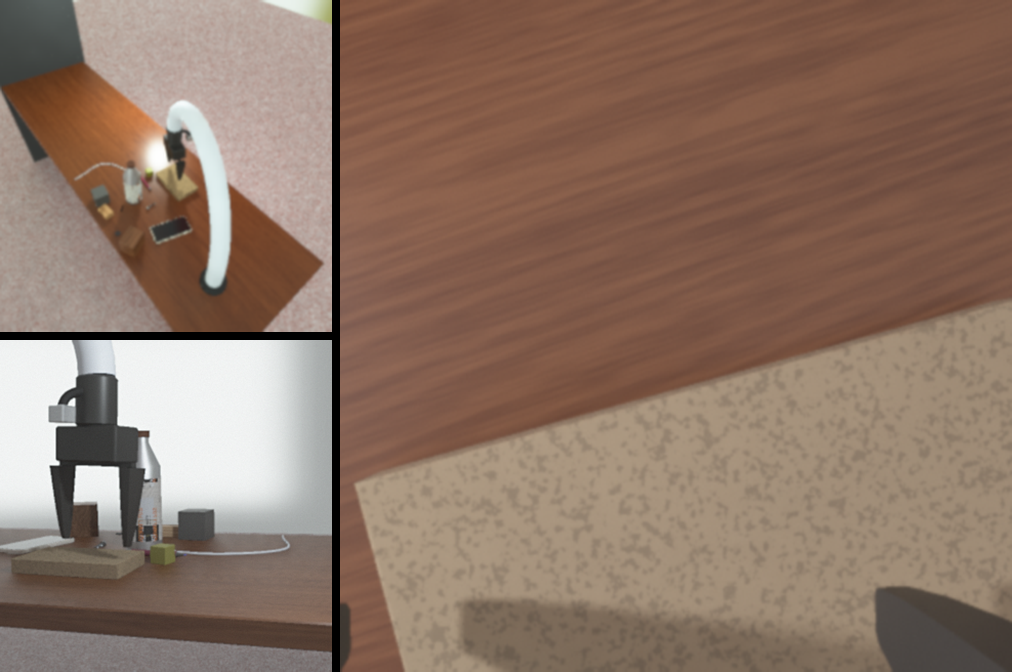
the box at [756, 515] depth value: 188 mm
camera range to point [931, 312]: 214 mm
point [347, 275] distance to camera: 205 mm
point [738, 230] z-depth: 211 mm
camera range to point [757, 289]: 211 mm
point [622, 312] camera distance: 209 mm
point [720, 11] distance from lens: 212 mm
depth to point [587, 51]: 210 mm
